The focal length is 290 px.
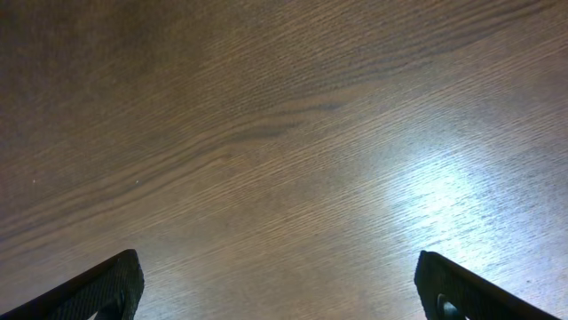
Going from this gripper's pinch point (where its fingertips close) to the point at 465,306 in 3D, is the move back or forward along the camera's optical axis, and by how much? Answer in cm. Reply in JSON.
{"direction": "back", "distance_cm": 2.3}

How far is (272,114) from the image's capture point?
9.05 inches

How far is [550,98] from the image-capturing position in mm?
226

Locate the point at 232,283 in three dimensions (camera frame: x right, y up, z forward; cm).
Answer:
(-4.7, -11.8, 27.2)

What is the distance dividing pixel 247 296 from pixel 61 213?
0.184 m

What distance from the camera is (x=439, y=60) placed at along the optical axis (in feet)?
0.716

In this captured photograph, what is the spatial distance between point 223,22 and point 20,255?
281mm

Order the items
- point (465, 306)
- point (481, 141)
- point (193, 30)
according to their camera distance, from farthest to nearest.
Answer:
1. point (481, 141)
2. point (193, 30)
3. point (465, 306)

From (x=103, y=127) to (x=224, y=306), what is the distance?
0.197 m

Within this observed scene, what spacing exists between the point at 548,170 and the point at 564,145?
23 mm

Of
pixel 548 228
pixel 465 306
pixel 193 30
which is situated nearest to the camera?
pixel 465 306

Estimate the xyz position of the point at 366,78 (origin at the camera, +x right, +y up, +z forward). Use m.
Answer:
(0.065, 0.062, 0.222)

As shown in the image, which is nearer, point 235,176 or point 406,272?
point 235,176

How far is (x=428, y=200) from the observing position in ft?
0.818

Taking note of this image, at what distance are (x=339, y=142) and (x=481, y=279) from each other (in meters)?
0.169

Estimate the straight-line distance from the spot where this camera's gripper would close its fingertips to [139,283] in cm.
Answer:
4.7

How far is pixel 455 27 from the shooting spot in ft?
0.696

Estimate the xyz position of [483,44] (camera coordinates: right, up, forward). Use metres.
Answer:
(0.152, 0.087, 0.215)

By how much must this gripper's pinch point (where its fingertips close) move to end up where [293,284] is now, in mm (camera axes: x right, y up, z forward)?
(11, -84, 177)

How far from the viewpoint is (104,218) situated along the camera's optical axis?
25.5 centimetres

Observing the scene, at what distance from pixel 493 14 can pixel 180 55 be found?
23.5 centimetres

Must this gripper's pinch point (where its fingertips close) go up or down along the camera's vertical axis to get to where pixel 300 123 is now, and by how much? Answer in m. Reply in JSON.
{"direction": "up", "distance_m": 0.064}

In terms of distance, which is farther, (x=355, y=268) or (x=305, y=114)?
(x=355, y=268)

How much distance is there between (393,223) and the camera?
0.837ft

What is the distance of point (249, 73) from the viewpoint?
0.727 feet

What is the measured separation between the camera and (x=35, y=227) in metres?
0.258

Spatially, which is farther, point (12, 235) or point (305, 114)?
point (12, 235)
